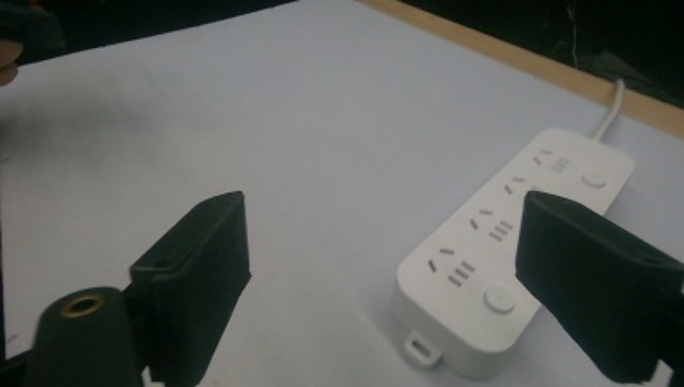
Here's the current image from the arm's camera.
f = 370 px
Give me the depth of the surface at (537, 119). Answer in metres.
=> 0.360 m
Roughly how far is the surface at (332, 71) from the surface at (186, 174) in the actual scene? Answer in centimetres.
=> 21.6 cm
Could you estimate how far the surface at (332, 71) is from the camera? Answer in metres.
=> 0.436 m
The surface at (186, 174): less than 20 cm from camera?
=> no
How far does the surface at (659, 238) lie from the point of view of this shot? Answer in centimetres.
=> 25.5 cm
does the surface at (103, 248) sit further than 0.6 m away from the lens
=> no
